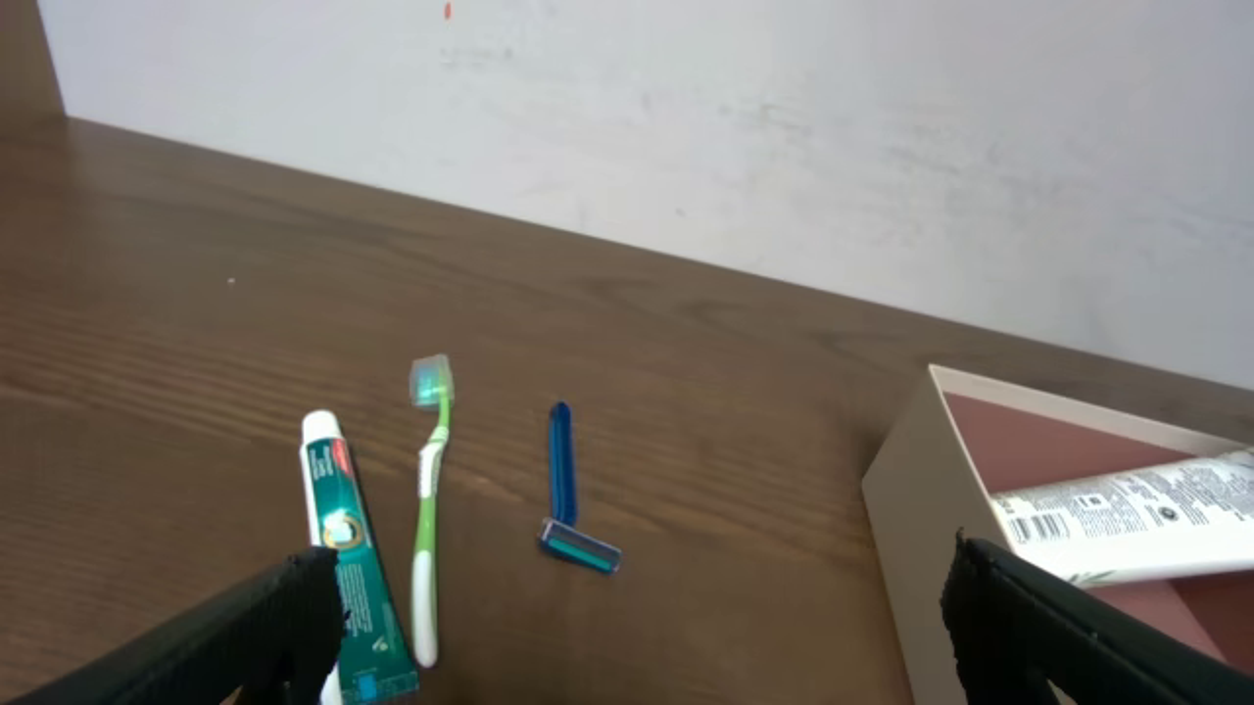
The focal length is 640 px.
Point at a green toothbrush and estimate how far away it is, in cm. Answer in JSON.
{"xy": [428, 375], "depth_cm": 37.0}
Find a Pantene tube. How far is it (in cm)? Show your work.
Position in the image: (1157, 521)
Edges: (1121, 471), (1140, 578)
Apparent span = sqrt((1140 - 1121)^2 + (578 - 471)^2) = 109 px
Actual span ≈ 5.2 cm
Distance = focal length * actual span / apparent span = 640 * 5.2 / 109 = 30.5 cm
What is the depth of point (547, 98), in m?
0.551
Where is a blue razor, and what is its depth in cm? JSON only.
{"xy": [569, 545], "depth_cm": 29.7}
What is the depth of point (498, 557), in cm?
29.2
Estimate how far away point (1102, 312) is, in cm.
61.8
